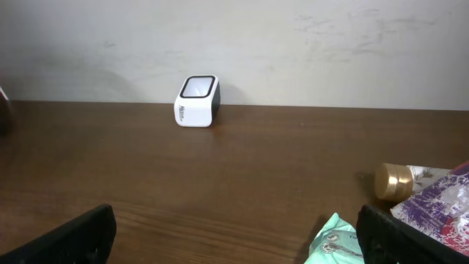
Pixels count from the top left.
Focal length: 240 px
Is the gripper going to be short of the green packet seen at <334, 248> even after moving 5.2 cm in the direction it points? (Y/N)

Y.

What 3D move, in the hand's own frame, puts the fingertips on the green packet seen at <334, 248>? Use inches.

It's 3.9 in right, 5.0 in down and 3.5 in forward in the gripper's frame.

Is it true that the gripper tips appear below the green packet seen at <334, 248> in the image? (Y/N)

N.

